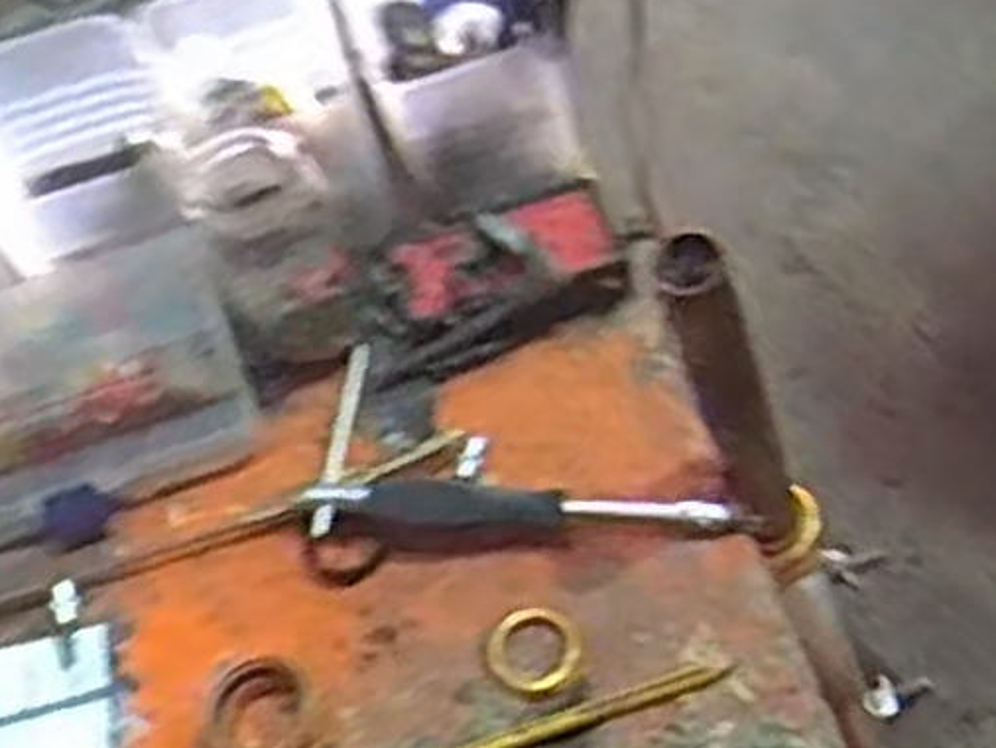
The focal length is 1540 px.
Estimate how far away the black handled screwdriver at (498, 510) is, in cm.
65.8
